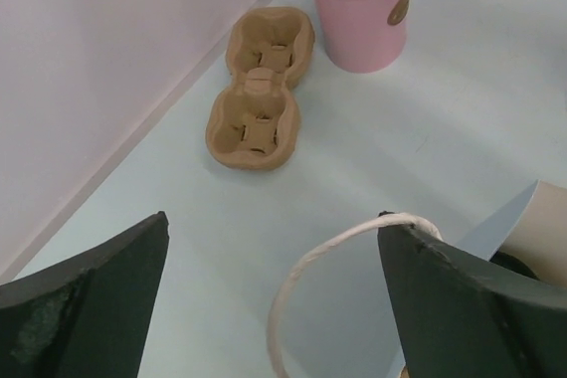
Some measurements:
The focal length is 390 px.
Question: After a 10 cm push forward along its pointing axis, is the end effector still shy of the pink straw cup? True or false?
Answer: True

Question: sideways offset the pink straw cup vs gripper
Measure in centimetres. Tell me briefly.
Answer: 9.2 cm right.

